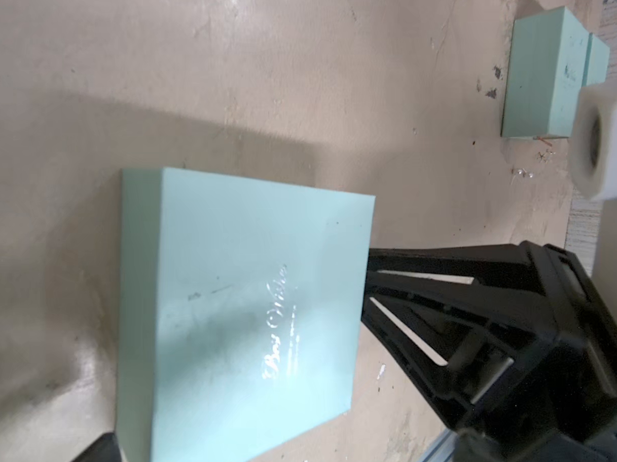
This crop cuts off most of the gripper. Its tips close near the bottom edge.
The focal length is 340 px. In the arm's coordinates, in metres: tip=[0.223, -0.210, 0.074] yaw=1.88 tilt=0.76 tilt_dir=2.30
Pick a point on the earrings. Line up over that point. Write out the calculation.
Earrings: at (524, 171)
Spot straight below the gripper: (245, 406)
Offset right in the image ≈ 0.370 m
Offset up in the image ≈ 0.079 m
Image right, in the arm's axes = (cos(yaw), sin(yaw)) = (cos(1.88), sin(1.88)) = (-0.304, 0.953)
Image up, in the arm's axes = (-sin(yaw), cos(yaw)) = (-0.953, -0.304)
Move = offset right × image right + offset up × image up = 0.370 × (-0.304, 0.953) + 0.079 × (-0.953, -0.304) = (-0.188, 0.329) m
New position = tip + move = (0.223, -0.210) + (-0.188, 0.329) = (0.035, 0.119) m
Distance to move = √((-0.188)² + 0.329²) = 0.379 m
Lined up already (within 0.02 m)? 0.379 ≥ 0.02, so no
